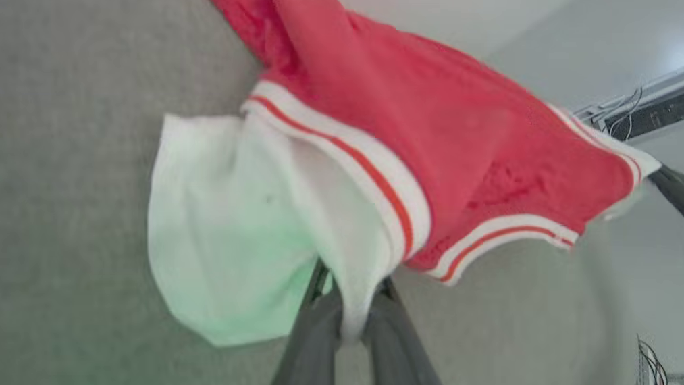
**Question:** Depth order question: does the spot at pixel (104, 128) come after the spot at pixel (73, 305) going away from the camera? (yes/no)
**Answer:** yes

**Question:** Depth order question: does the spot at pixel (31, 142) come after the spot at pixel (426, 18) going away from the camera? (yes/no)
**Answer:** no

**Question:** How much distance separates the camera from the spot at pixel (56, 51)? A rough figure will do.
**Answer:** 17 cm

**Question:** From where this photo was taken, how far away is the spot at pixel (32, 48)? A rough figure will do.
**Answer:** 16 cm

